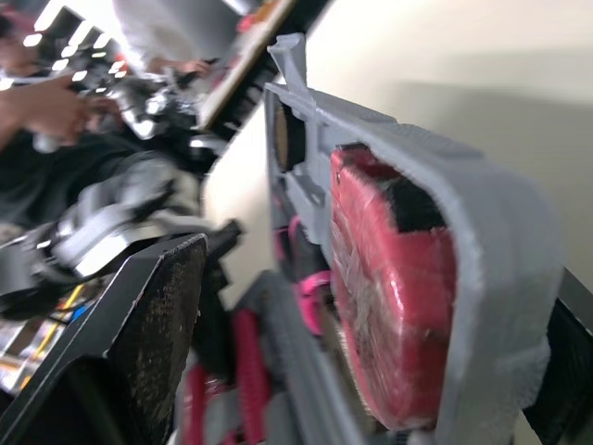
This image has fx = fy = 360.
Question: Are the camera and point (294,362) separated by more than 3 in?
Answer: yes

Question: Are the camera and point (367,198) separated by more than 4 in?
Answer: no

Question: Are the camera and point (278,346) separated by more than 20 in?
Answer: no

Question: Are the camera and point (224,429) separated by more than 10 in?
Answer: no

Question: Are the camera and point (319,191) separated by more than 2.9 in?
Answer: yes

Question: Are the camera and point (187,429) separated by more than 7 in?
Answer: yes

